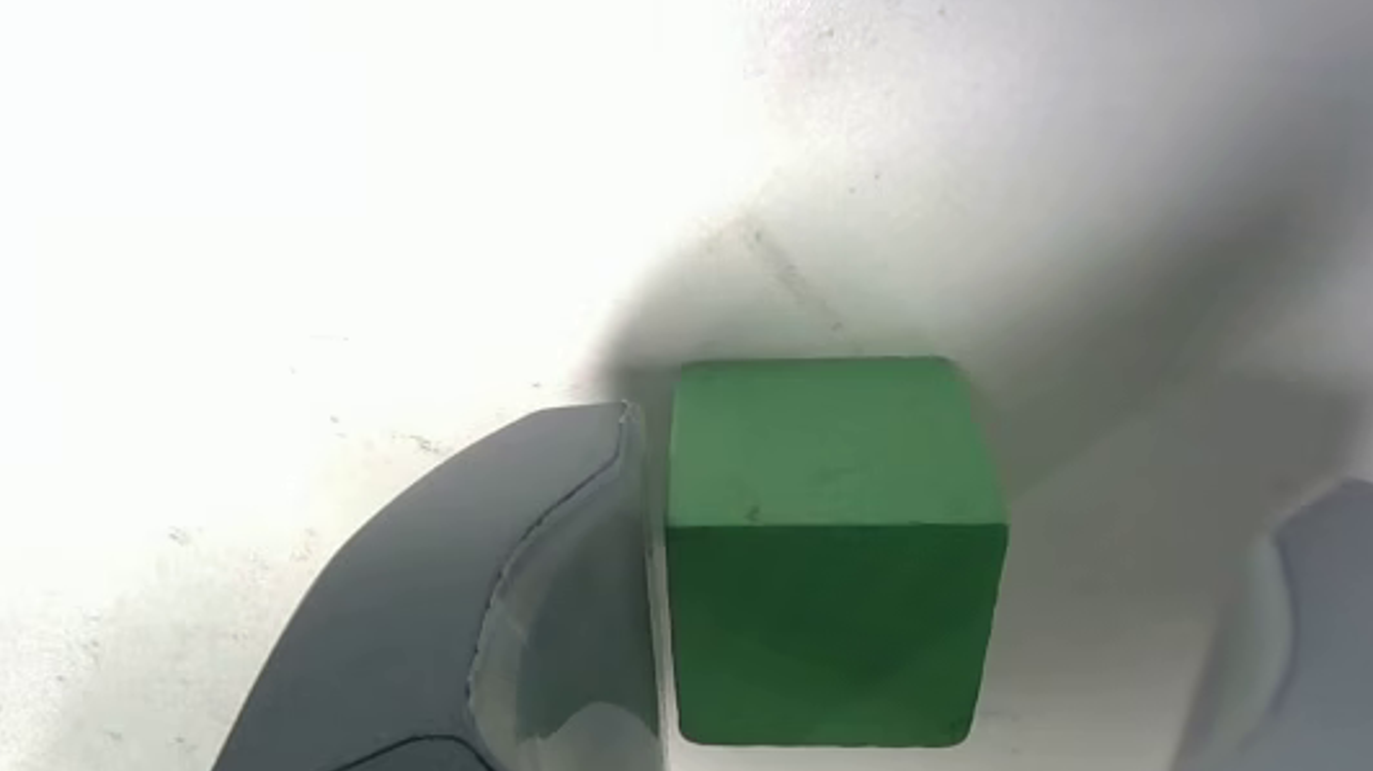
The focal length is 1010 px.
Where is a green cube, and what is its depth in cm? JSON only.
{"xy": [837, 517], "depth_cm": 11.2}
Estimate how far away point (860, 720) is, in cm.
12.3
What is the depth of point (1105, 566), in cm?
16.8
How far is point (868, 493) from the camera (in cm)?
11.6
